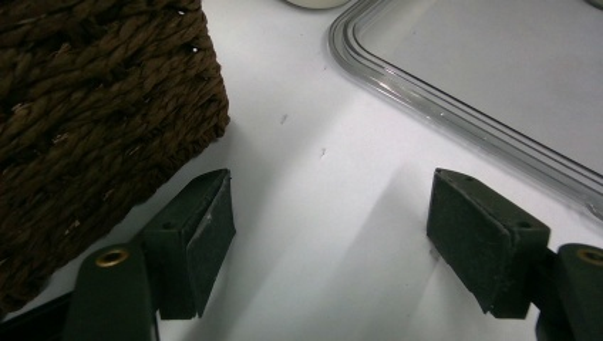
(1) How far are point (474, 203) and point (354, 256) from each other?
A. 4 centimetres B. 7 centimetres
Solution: A. 4 centimetres
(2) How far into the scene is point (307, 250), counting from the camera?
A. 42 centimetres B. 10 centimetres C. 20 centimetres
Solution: B. 10 centimetres
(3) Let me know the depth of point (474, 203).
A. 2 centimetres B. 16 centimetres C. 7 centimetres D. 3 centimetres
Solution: C. 7 centimetres
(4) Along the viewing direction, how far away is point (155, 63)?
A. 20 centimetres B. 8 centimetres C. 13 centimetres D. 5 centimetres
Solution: B. 8 centimetres
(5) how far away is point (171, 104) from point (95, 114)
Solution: 2 centimetres.
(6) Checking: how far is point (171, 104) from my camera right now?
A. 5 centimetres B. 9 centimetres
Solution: B. 9 centimetres
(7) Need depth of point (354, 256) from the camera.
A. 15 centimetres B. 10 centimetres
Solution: B. 10 centimetres
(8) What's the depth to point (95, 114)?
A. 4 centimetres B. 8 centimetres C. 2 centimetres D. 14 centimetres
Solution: B. 8 centimetres
